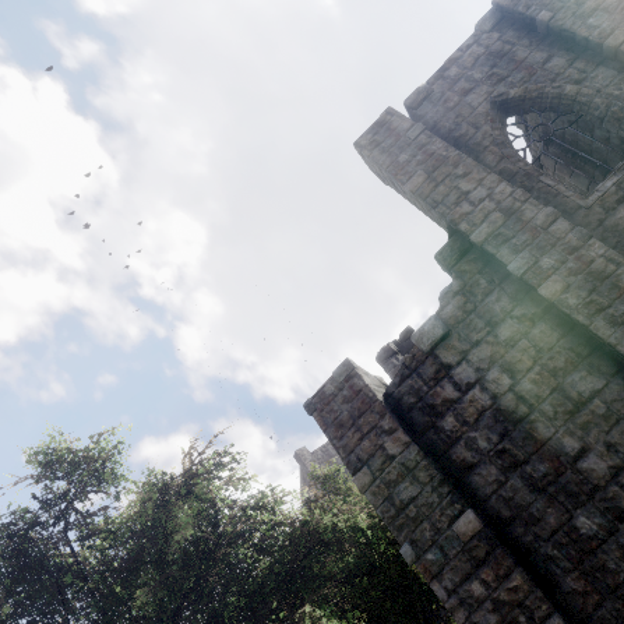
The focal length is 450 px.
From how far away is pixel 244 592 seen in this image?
10.9 meters

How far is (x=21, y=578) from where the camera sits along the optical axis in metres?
10.2

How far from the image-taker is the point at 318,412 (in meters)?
9.16

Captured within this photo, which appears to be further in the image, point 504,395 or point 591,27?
point 591,27

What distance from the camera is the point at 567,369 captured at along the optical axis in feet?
23.9

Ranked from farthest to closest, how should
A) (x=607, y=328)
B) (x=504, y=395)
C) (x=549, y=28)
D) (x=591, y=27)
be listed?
(x=549, y=28) > (x=591, y=27) > (x=504, y=395) > (x=607, y=328)

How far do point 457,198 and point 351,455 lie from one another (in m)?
5.44

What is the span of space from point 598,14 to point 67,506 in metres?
15.7

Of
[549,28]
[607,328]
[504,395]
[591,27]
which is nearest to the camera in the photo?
[607,328]

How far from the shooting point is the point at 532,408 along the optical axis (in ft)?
24.4

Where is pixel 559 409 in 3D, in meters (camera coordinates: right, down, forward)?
(4.11, 1.59, 7.24)

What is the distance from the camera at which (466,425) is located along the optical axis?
7906 millimetres

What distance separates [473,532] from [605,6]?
10.4 meters

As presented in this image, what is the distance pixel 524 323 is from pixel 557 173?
992 centimetres

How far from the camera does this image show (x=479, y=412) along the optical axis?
7.85 meters

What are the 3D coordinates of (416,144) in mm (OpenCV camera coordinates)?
(2400, -3795, 9622)

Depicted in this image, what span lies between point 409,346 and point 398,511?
1195cm

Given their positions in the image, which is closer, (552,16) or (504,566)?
(504,566)

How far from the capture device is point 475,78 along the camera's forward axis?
31.8 ft

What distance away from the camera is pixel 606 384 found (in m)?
6.97

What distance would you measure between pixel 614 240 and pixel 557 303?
1592mm

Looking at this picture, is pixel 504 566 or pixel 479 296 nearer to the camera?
pixel 504 566

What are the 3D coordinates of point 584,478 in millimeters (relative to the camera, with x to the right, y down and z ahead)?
(4254, 2557, 6876)
